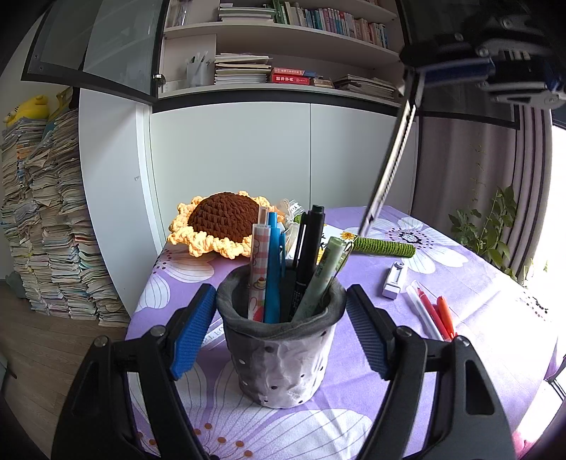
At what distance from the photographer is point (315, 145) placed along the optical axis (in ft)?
2.260

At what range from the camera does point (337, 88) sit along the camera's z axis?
0.817 m

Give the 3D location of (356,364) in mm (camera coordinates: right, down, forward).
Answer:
(65, 120, 160)

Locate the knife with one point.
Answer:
(393, 156)

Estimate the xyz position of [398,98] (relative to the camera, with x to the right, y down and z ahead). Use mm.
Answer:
(537, -624, 777)

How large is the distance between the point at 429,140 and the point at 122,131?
46.79 inches

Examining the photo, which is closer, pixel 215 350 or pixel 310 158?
pixel 215 350

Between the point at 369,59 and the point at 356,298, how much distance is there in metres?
1.141

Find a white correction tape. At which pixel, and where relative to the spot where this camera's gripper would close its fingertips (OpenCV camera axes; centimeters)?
(393, 280), offset (14.5, 3.0, 12.5)

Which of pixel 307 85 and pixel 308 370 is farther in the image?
pixel 307 85

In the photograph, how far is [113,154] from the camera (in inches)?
18.11

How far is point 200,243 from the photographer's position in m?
0.291

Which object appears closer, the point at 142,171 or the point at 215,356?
the point at 215,356

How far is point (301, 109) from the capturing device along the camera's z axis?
2.060ft

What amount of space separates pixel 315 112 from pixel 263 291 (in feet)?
2.254

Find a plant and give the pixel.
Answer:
(488, 226)

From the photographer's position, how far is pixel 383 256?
1.101ft

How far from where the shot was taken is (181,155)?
0.586 meters

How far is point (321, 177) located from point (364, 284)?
21.04 inches

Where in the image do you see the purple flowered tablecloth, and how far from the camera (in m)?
[460, 283], 0.245 m

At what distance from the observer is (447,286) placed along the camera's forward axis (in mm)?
246

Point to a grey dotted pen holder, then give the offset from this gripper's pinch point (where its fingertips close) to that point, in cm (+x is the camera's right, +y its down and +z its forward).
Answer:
[283, 357], offset (0.0, 2.6, -3.9)
